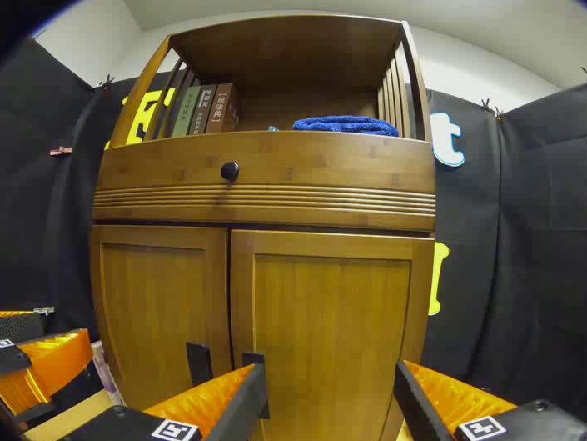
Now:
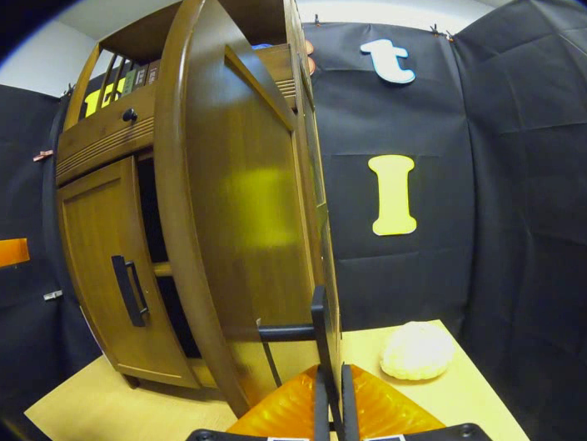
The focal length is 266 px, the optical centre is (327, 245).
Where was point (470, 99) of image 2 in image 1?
[506, 188]
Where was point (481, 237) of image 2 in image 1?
[490, 320]
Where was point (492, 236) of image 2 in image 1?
[501, 320]
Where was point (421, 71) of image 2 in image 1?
[469, 153]
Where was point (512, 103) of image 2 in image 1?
[547, 204]
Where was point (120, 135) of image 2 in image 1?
[209, 192]
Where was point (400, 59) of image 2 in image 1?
[454, 138]
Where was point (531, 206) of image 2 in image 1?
[544, 300]
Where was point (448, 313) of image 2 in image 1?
hidden
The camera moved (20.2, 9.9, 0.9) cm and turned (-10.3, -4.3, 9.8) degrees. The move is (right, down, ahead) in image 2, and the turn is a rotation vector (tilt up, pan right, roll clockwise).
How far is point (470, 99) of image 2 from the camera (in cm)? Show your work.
Same point in image 1: (506, 188)
Lens distortion: too large to triangulate
Estimated depth: about 81.0 cm
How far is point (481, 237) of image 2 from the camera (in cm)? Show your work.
Same point in image 1: (490, 320)
Lens distortion: too large to triangulate
Estimated depth: about 91.1 cm
